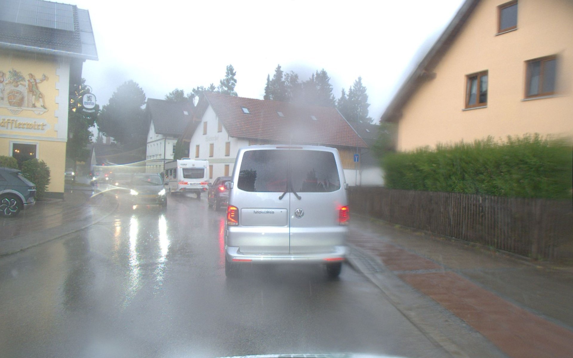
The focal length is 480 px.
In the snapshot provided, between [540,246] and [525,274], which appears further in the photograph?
[540,246]

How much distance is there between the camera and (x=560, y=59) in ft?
46.8

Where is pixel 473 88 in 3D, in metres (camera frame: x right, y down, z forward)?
(6.64, -3.05, 17.57)

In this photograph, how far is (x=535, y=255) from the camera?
8387 mm

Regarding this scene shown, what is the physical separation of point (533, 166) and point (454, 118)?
9600 millimetres

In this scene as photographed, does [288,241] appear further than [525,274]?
No

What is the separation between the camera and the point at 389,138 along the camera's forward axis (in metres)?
40.5

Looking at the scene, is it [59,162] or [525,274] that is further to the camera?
[59,162]

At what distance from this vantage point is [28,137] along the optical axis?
22968 millimetres

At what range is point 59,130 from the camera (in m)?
23.5

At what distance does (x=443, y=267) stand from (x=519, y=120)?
9.42 metres

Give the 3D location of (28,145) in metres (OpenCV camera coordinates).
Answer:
(-12.54, -1.40, 23.02)

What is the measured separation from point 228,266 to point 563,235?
18.0ft

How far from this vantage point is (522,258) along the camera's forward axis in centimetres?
868

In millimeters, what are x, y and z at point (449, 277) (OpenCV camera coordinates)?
(2388, 1455, 7280)

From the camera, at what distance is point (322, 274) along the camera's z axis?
6539 millimetres

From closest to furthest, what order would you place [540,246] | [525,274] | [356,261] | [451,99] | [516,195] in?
[356,261] < [525,274] < [540,246] < [516,195] < [451,99]

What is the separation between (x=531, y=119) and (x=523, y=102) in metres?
0.67

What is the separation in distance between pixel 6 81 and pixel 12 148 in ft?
9.74

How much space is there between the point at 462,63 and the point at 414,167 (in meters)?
6.03

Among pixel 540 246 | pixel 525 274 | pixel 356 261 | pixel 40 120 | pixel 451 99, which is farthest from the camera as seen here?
pixel 40 120

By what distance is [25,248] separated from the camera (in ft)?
34.9

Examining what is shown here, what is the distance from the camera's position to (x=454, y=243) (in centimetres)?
1084
